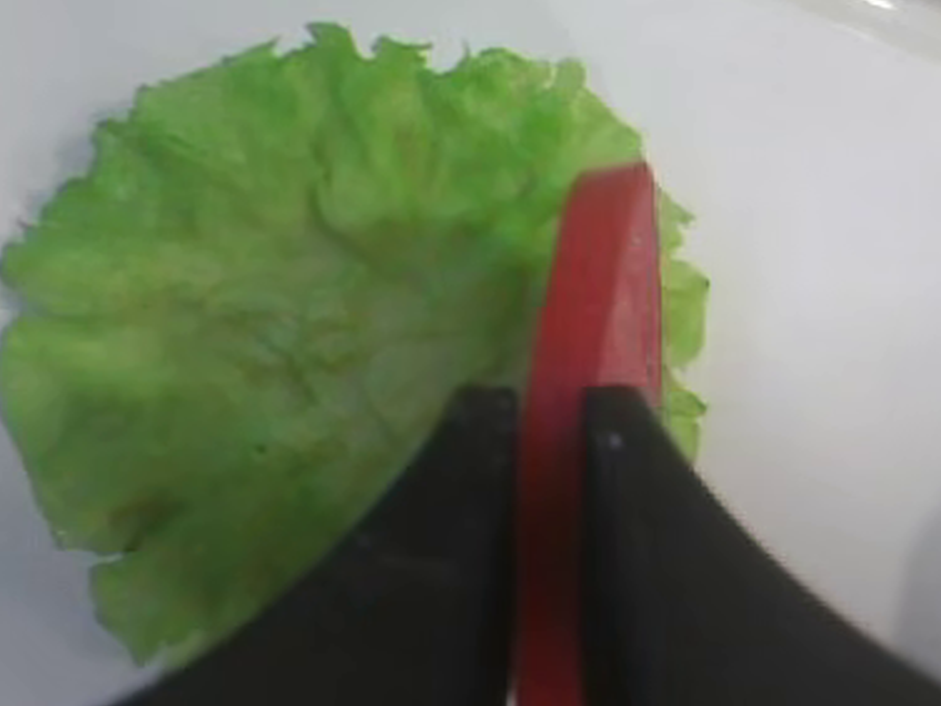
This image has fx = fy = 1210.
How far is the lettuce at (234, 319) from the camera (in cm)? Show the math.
True span ≈ 10.8 cm
Opposite edges: (35, 494), (530, 62)
Span in pixels = √((530 - 35)² + (494 - 62)²) = 657 px
Distance = focal length · true span / span in pixels = 1210 · 10.8 / 657 = 19.9 cm
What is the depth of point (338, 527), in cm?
20.5
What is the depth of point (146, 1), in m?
0.222
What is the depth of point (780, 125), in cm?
24.1
